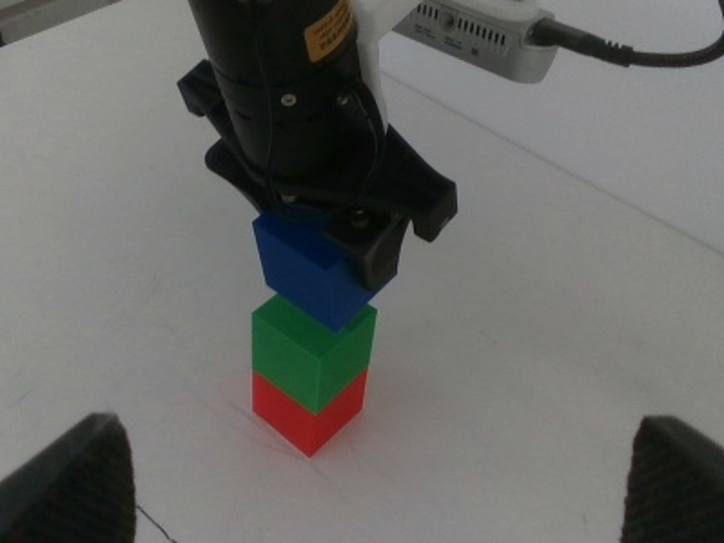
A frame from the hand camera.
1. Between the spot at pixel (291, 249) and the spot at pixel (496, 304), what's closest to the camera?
It's the spot at pixel (291, 249).
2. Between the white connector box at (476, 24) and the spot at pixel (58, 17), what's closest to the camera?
It's the white connector box at (476, 24).
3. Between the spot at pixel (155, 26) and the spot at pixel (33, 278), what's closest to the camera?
It's the spot at pixel (33, 278).
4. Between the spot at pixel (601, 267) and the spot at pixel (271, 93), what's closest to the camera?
It's the spot at pixel (271, 93).
